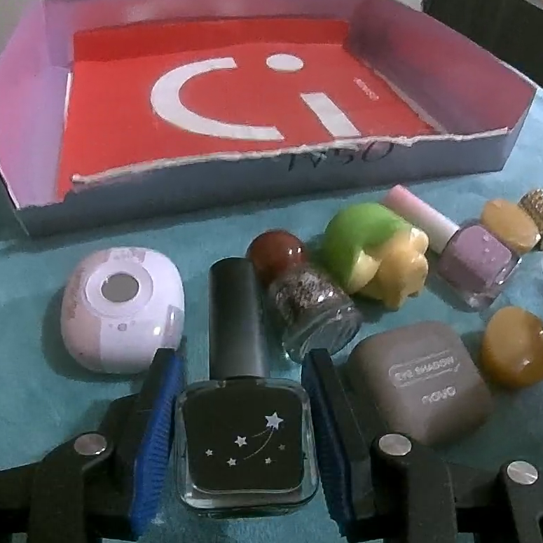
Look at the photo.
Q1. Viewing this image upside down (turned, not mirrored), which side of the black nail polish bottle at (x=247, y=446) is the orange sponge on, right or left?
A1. left

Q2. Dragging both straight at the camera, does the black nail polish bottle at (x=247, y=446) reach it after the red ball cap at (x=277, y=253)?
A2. no

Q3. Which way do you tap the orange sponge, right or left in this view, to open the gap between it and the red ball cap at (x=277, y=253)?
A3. right

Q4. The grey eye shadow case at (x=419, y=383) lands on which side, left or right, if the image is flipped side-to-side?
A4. left

